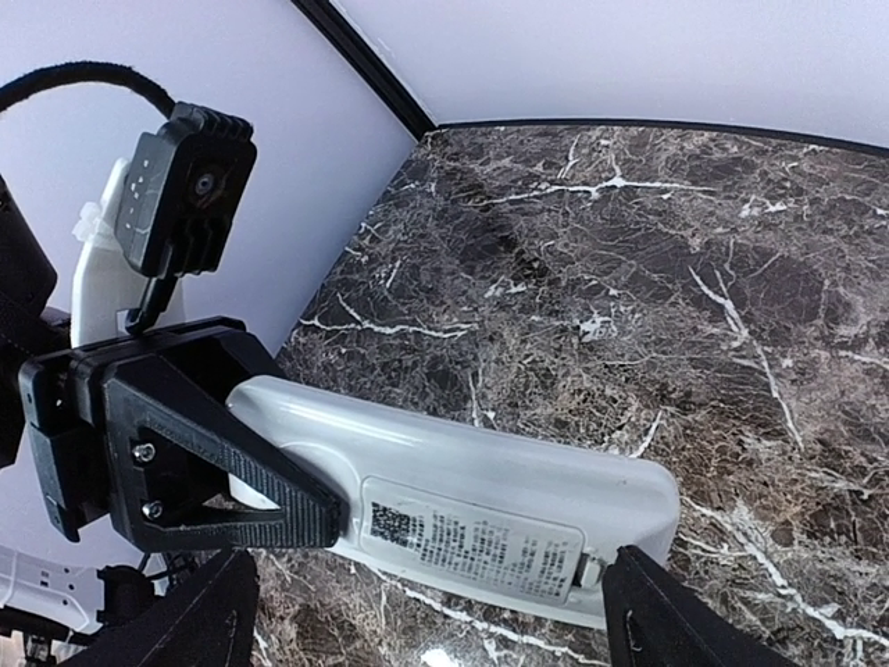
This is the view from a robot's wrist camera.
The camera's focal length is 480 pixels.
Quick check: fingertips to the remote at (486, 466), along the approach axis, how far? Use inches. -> 0.9 inches
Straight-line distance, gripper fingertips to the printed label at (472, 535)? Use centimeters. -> 1.6 centimeters
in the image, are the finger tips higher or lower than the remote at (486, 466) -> Lower
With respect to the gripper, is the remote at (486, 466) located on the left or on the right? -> Right
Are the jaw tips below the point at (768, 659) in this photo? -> No
